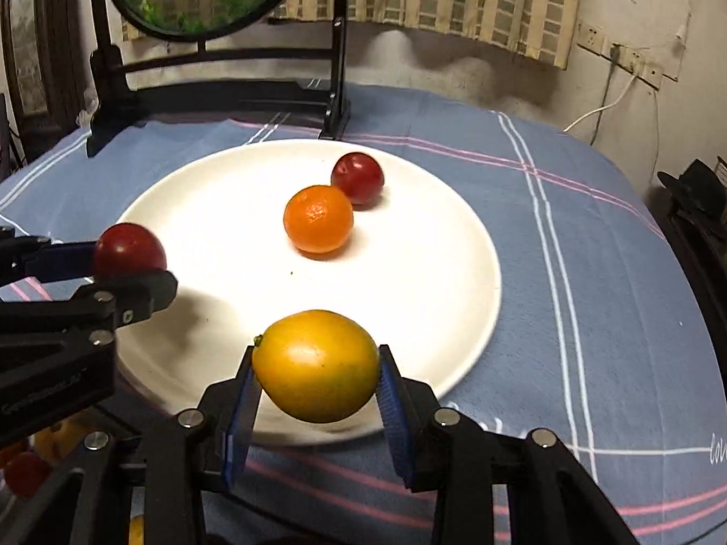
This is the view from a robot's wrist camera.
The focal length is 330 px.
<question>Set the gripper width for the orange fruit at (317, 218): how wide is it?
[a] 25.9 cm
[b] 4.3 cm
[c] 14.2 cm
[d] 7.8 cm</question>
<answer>b</answer>
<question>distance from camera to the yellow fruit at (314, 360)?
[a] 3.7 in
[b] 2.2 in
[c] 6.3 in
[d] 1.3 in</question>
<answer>a</answer>
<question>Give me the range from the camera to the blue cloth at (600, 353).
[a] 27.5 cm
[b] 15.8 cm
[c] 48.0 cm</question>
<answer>b</answer>
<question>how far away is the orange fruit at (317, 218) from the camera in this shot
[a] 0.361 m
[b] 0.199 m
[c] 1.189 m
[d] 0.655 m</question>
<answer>b</answer>
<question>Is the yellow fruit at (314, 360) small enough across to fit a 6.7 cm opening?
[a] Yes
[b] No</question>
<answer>a</answer>
